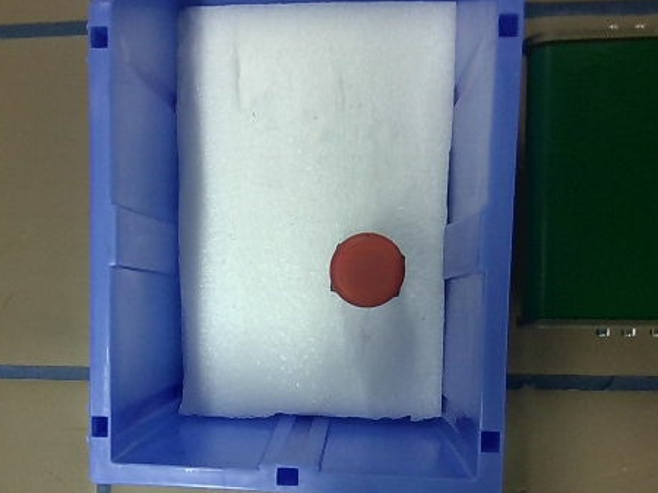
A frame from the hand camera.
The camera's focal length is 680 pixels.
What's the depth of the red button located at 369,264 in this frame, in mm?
345mm
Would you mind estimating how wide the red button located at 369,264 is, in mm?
37mm
